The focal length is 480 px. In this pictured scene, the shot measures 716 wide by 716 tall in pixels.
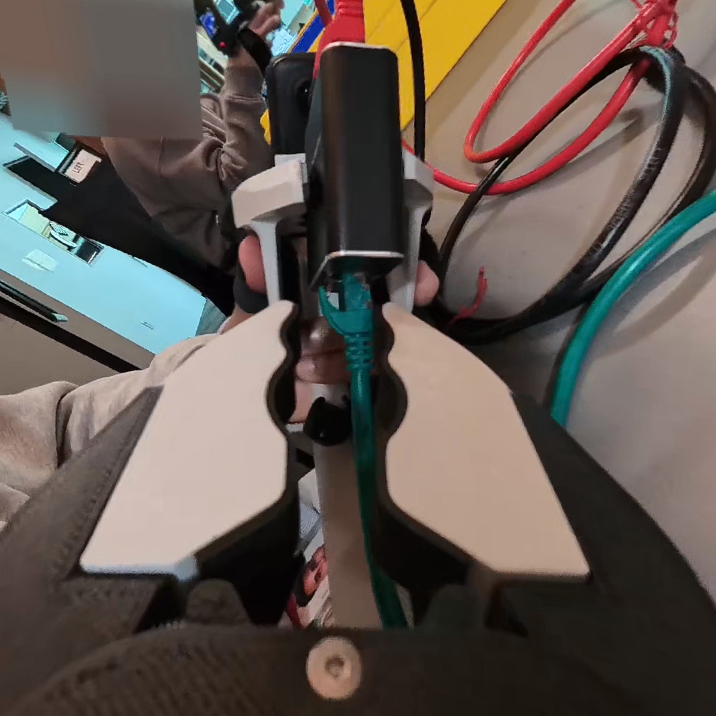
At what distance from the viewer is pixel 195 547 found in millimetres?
66

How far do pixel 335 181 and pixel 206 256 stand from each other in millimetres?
1097

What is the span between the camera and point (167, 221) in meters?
1.06

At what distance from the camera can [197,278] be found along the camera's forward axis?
1226 millimetres

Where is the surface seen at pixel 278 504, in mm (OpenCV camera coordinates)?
(-12, 22, 73)

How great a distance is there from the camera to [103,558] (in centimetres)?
6.4

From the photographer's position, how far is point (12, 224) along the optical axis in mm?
4092

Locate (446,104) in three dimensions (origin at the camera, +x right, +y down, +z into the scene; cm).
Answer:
(7.3, -21.7, 40.4)

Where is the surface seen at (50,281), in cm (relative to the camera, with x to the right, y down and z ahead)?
(-260.8, -65.2, 391.3)

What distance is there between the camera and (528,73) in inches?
12.36

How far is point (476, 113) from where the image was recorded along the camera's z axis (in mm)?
347

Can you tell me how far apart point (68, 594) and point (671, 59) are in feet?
0.80

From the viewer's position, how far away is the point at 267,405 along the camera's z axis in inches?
3.59

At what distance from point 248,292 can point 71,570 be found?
14.8cm

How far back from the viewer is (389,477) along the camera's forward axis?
0.08 m

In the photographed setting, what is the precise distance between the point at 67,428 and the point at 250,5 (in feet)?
2.51
